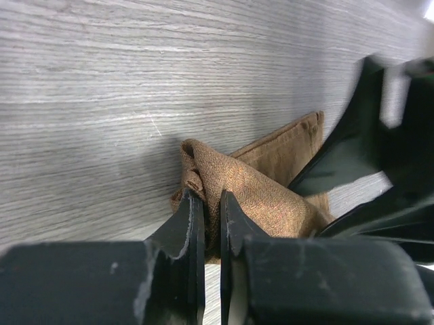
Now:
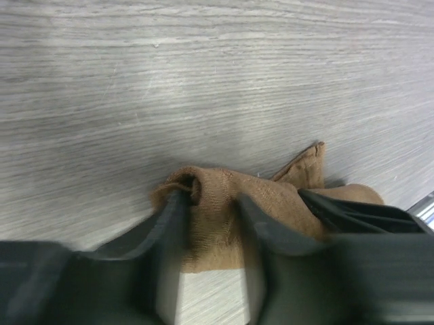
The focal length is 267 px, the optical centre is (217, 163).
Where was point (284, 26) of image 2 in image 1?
[259, 45]
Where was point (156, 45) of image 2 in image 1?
[162, 52]
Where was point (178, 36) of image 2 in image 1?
[178, 46]
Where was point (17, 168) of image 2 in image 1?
[48, 145]
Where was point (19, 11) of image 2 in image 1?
[63, 19]
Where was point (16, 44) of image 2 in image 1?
[59, 42]
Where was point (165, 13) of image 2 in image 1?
[168, 29]
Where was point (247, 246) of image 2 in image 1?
on the gripper
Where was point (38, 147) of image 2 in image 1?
[67, 127]
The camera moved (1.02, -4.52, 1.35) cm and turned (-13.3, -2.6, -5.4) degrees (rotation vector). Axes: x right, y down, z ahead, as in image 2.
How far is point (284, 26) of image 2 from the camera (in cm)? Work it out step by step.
In image 1: (259, 45)
Lens distortion: small
Corrected for the turn = (259, 45) rotated by (13.3, 2.6, 5.4) degrees = (295, -35)
Disparity in y = -35 - 26 = -61 px
Pixels from centre = -35 - 163 = -198 px
Depth = (focal length * move down - pixels from centre * move ahead) / disparity = (267 * (-4.52) - (-198) * 1.35) / (-61) = (-1206.84 - (-267.3)) / (-61) = -939.54 / (-61) = 15.4 cm
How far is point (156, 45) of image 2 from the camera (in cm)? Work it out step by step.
In image 1: (162, 52)
Lens distortion: small
Corrected for the turn = (162, 52) rotated by (13.3, 2.6, 5.4) degrees = (183, -34)
Disparity in y = -34 - 45 = -79 px
Pixels from centre = -34 - 163 = -197 px
Depth = (focal length * move down - pixels from centre * move ahead) / disparity = (267 * (-4.52) - (-197) * 1.35) / (-79) = (-1206.84 - (-265.95)) / (-79) = -940.89 / (-79) = 11.9 cm
